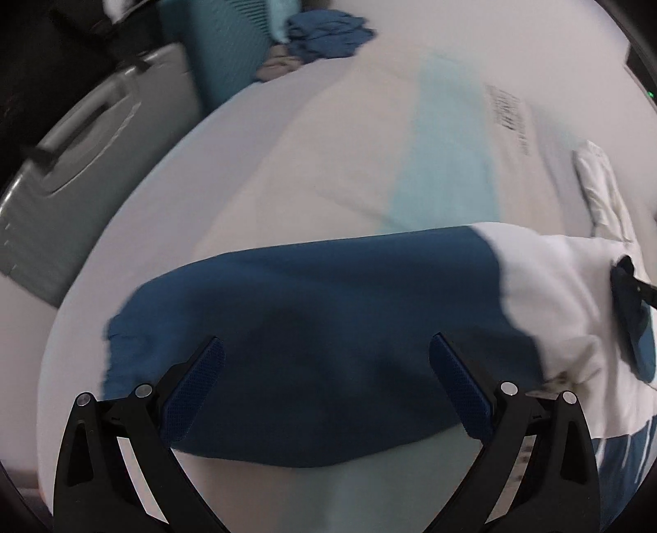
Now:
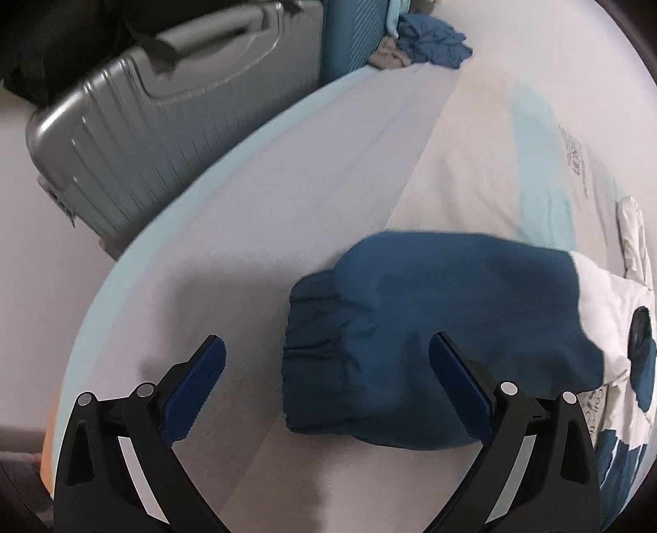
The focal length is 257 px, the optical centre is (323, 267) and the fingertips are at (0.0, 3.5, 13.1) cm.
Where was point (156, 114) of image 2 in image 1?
[54, 203]
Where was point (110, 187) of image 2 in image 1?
[39, 265]
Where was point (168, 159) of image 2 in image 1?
[74, 233]
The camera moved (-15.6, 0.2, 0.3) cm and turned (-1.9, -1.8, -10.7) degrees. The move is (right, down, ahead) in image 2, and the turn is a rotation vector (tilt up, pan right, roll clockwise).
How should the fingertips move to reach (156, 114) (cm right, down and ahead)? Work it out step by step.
Same point in image 1: (54, 203)
Lens distortion: too large to triangulate
Estimated depth ~ 18.4 cm
Right of the camera ~ -17.1 cm
Down from the camera ~ -15.7 cm
Offset = (right, down, depth) - fingertips = (-17.1, -15.7, 18.4) - (0.0, 3.5, 13.1) = (-17.1, -19.2, 5.3) cm
Would closing now pinch that exact spot? no
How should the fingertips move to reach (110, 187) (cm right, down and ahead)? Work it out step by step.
Same point in image 1: (39, 265)
Lens distortion: too large to triangulate
Estimated depth ~ 18.3 cm
Right of the camera ~ -21.7 cm
Down from the camera ~ -8.2 cm
Offset = (right, down, depth) - fingertips = (-21.7, -8.2, 18.3) - (0.0, 3.5, 13.1) = (-21.7, -11.7, 5.2) cm
Would closing now pinch that exact spot? no
